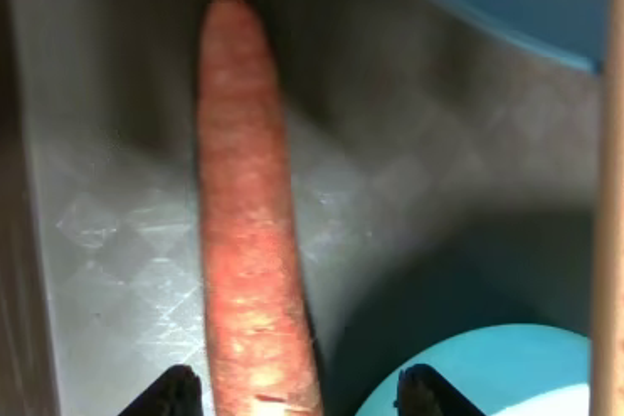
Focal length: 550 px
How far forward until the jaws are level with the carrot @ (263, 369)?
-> 1.0 inches
